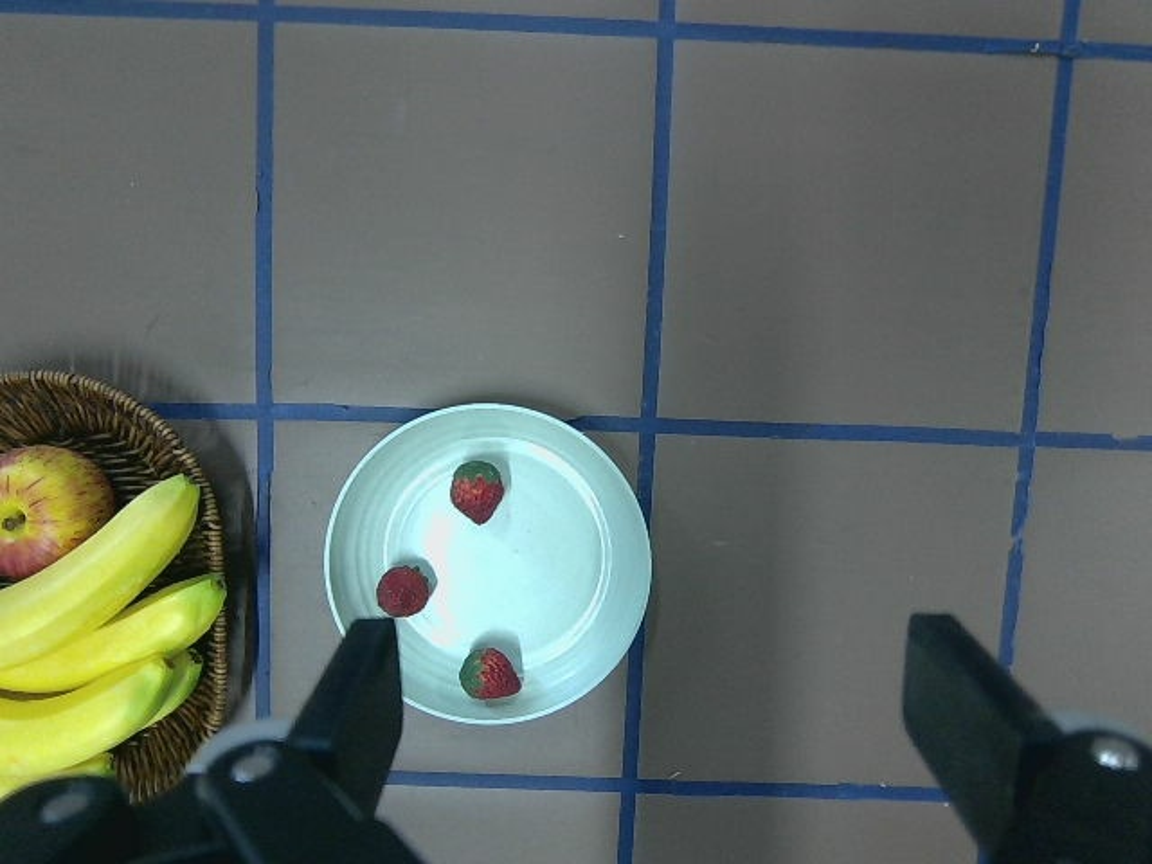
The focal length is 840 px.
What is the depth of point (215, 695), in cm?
49.7
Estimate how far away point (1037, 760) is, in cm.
10.5
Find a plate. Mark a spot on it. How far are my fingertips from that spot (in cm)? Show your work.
Where the fingertips would meet: at (651, 633), depth ≈ 15.9 cm
Plate: at (542, 584), depth ≈ 52.5 cm
Forward = object depth - fingertip depth = 52.5 - 15.9 = 36.6 cm
Right of the fingertips ≈ -4.1 cm
Down from the fingertips ≈ 5.8 cm
Total distance = √(forward² + right² + down²) = √(36.6² + (-4.1)² + 5.8²) = 37.3 cm
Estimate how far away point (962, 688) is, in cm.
12.1
